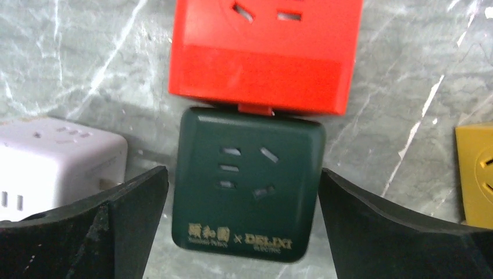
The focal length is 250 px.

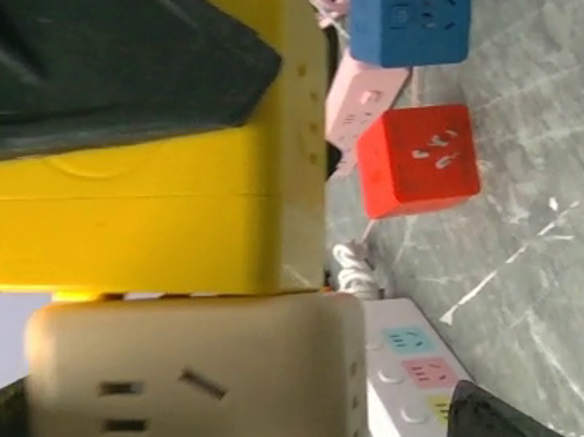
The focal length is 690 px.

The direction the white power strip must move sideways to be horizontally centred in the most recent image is left.
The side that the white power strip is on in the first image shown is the left.
